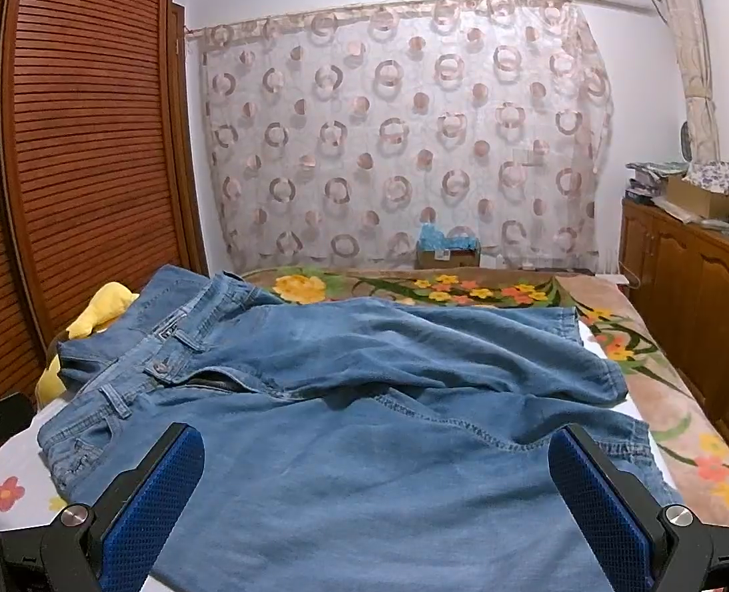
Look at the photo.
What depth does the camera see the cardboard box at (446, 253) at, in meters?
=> 2.208
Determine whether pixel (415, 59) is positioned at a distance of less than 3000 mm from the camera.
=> yes
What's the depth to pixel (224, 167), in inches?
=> 94.2
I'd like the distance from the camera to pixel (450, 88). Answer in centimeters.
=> 204.7
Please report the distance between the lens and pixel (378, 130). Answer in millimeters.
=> 2182
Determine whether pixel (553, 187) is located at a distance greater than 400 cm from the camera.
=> no
